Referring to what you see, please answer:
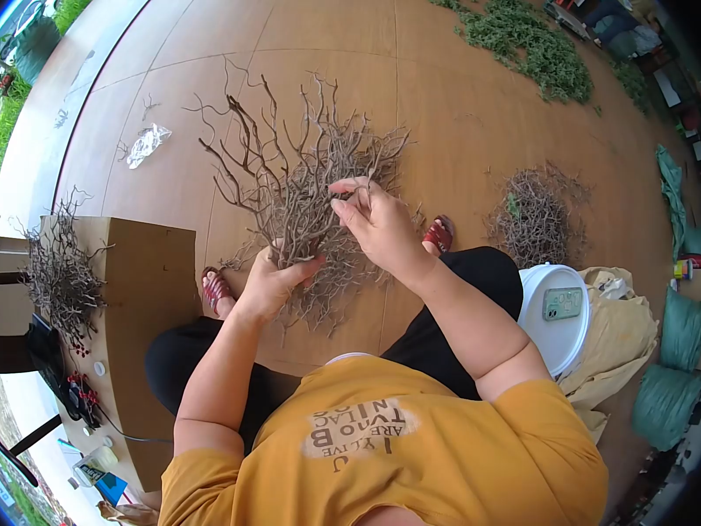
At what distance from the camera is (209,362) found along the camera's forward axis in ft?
1.02

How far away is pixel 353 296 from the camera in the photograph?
0.81 metres

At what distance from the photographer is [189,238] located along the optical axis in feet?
1.79

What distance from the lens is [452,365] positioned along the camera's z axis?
0.39 metres

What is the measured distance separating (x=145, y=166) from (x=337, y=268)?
839mm

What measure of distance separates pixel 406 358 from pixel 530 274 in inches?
16.15

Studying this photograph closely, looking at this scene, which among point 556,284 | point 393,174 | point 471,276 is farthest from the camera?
point 393,174

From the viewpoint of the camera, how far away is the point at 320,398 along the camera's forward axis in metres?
0.36

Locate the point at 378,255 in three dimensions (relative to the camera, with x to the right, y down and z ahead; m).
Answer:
(0.031, -0.008, 0.295)

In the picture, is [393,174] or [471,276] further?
[393,174]

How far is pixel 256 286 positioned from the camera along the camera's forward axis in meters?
0.32

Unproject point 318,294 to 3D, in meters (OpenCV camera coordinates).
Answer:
(-0.098, 0.096, 0.811)

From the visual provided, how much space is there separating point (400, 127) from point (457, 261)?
0.61 meters

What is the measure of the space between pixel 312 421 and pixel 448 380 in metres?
0.24

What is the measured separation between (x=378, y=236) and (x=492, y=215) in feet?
2.46

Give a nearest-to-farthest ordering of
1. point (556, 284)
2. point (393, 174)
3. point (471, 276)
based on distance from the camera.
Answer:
1. point (471, 276)
2. point (556, 284)
3. point (393, 174)

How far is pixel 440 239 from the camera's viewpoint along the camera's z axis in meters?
0.79

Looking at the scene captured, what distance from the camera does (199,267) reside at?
0.79 m

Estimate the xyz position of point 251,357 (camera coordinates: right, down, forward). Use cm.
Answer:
(-13.9, 13.3, 34.6)

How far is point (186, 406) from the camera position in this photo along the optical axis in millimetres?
288

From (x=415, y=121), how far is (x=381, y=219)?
0.74 meters
